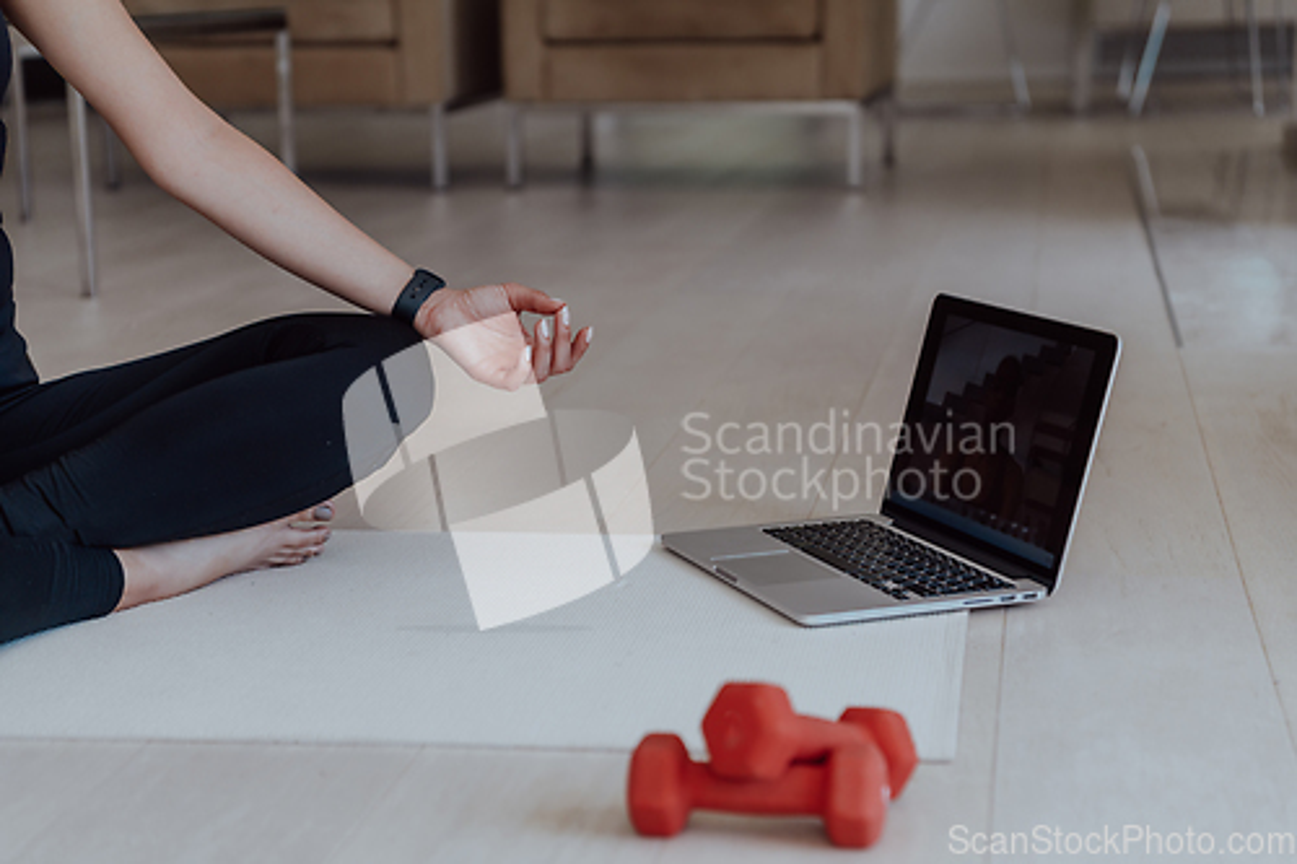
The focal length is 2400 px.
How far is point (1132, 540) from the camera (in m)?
1.837
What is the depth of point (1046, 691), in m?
1.554
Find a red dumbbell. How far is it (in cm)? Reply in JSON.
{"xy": [787, 795], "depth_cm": 136.8}
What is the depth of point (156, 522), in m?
1.678
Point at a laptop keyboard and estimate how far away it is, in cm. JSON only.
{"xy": [888, 559], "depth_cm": 175.2}
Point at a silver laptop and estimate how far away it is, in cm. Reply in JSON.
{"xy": [948, 483], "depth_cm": 178.6}
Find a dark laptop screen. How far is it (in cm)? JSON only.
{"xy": [1002, 429], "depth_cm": 173.8}
